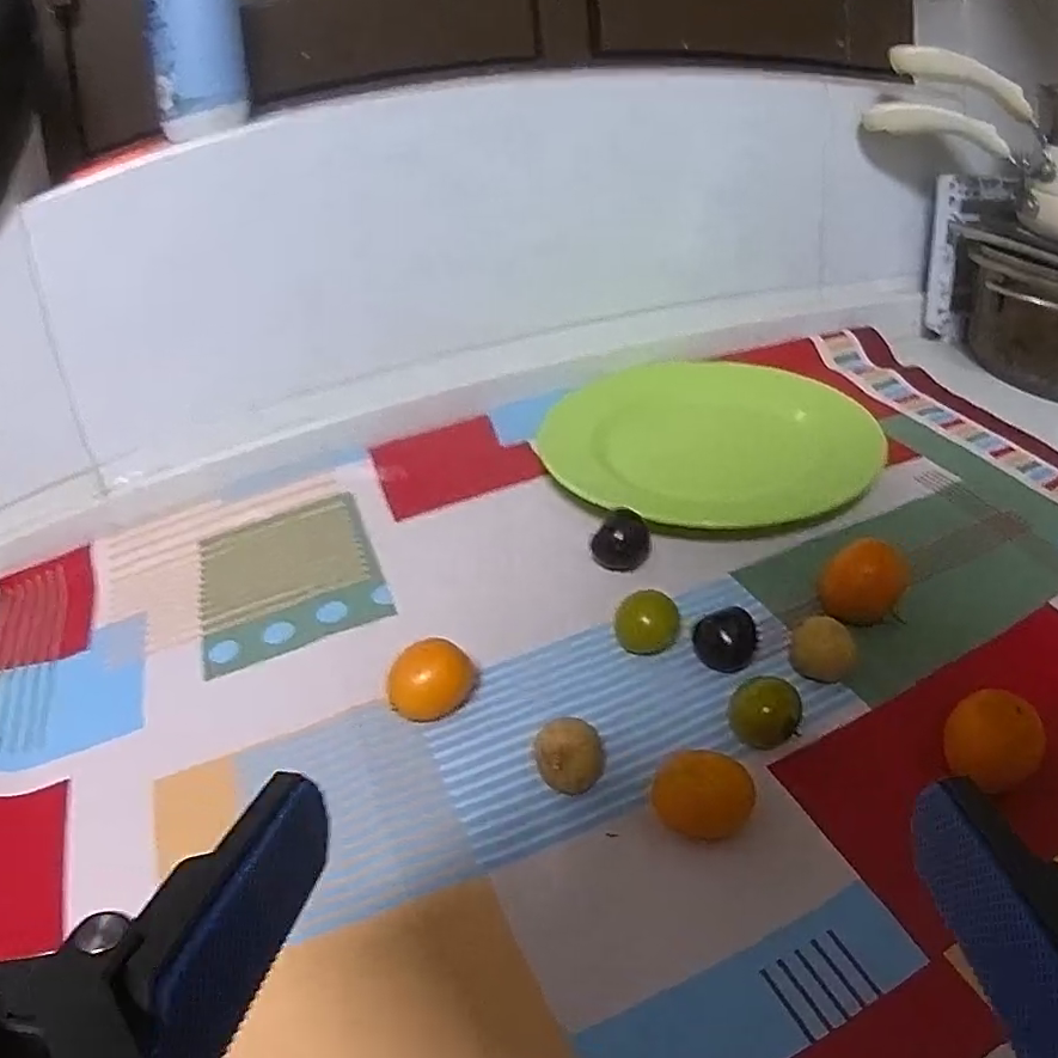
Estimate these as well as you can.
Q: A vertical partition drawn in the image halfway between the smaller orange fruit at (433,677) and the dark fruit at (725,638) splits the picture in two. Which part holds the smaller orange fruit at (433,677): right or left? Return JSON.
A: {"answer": "left"}
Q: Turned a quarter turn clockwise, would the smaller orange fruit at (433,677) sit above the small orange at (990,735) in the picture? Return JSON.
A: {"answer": "yes"}
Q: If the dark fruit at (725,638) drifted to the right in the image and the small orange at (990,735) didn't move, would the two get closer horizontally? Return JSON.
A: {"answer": "yes"}
